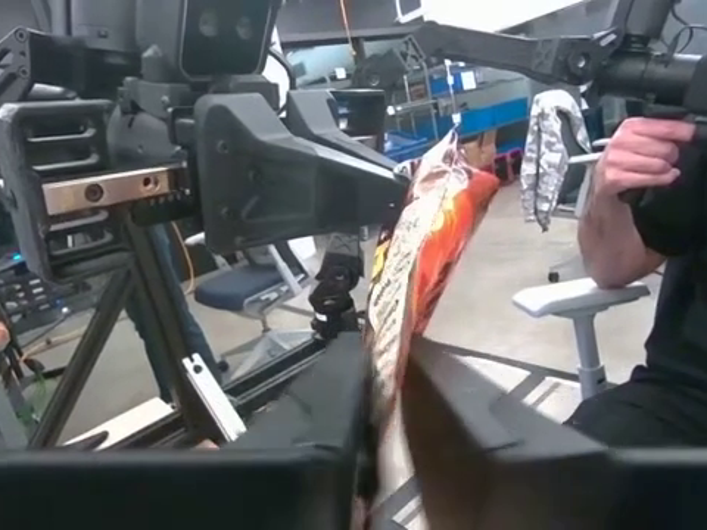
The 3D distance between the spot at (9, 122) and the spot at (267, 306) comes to 2.43 m.
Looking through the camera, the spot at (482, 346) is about 2.46 m away.
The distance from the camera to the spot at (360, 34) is 5.45 m.
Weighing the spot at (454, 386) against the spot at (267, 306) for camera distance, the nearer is the spot at (454, 386).
